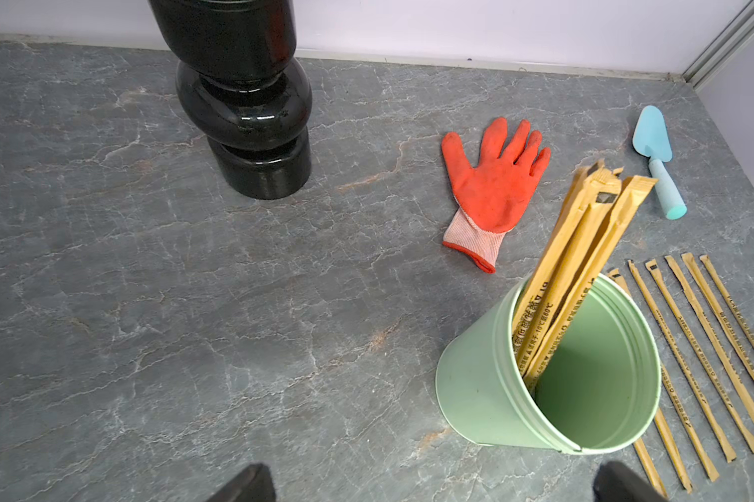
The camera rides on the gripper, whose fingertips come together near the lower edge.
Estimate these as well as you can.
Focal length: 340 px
Question: How far must the jaws travel forward to reach the level of the mint-green cup?
Answer: 10.3 centimeters ahead.

Question: What's the spacing between the jaw tips and the glove?
Answer: That's about 37.5 centimeters.

Question: In this picture, the mint-green cup is left of the gripper or right?
Answer: For the mint-green cup, it's right.

